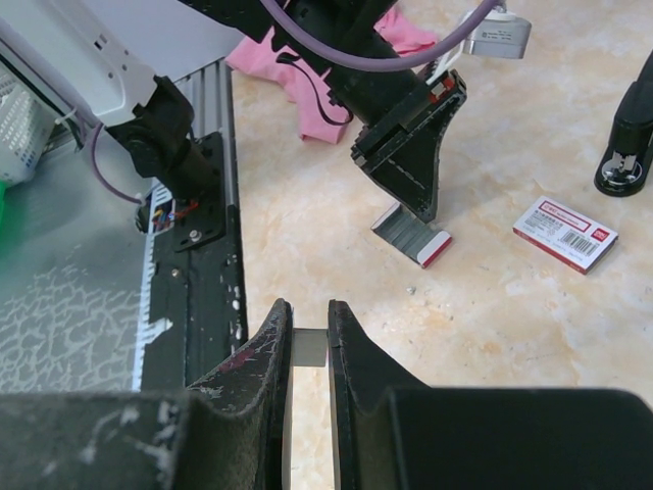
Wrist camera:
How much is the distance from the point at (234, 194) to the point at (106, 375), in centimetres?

roughly 25.4 cm

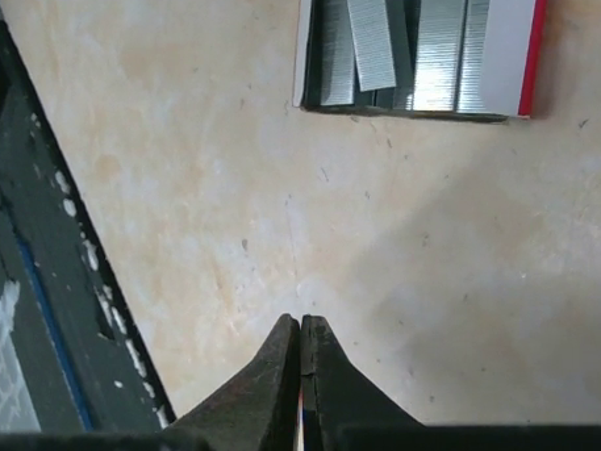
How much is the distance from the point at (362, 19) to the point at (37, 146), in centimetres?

roughly 23.9 cm

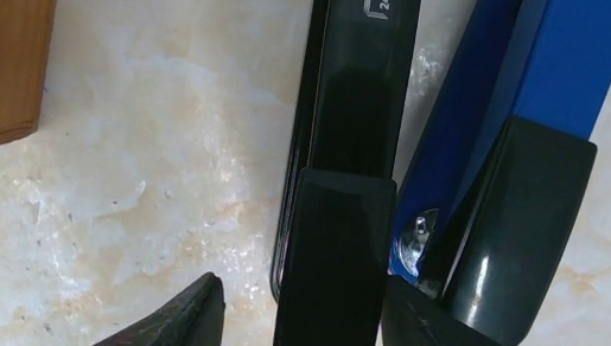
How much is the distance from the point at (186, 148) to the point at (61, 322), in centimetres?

roughly 9.5 cm

